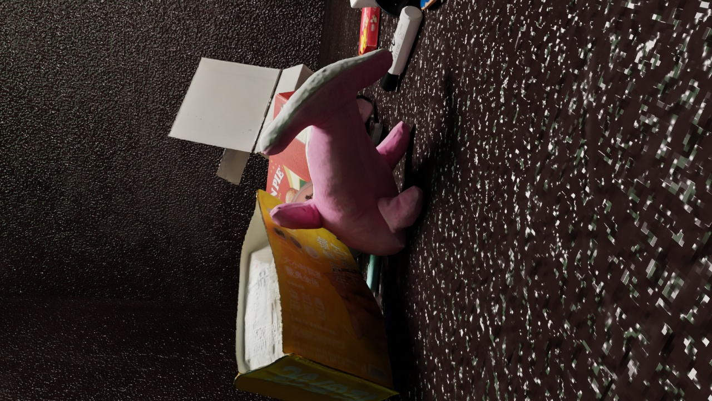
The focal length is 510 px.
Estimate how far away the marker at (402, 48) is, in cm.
63.2
